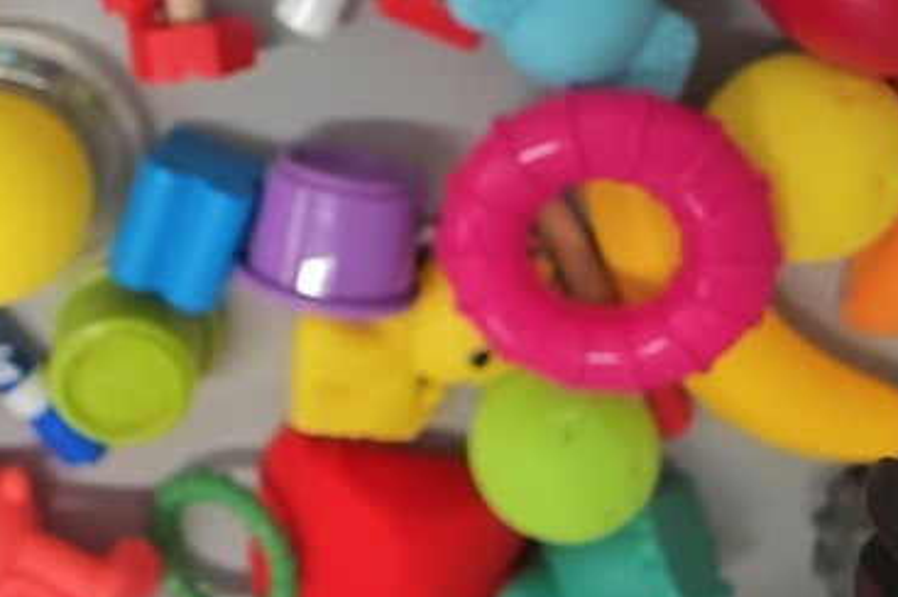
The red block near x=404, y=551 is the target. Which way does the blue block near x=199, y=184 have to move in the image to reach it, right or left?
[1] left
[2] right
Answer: 2
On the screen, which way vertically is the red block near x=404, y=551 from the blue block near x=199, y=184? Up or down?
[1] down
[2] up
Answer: 1
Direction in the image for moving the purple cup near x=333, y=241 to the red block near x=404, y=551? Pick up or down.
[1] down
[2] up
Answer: 1
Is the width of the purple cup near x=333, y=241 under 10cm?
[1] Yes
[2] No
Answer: 1
